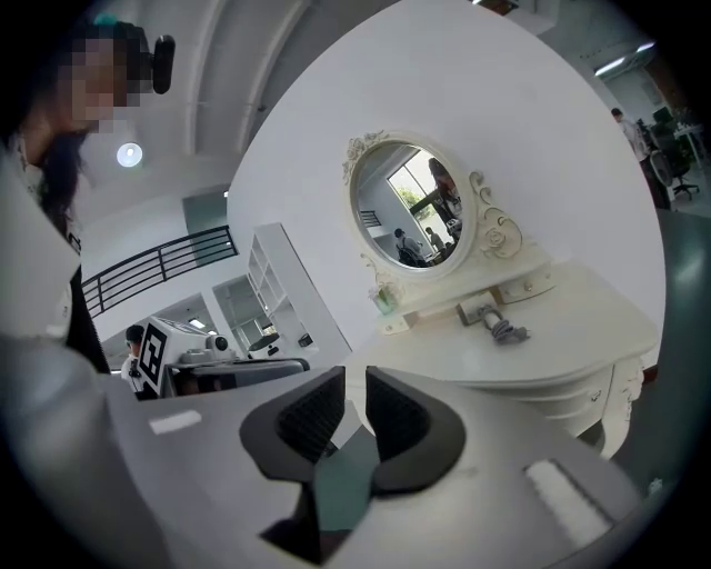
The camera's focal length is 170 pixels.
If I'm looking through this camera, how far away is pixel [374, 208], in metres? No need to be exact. 0.75 m
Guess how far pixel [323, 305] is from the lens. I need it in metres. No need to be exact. 1.38 m
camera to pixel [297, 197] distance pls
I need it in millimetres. 1078 mm
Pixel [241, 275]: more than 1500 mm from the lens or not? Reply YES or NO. YES
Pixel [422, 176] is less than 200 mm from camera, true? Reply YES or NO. NO
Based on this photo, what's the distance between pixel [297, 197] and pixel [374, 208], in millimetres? 660 mm
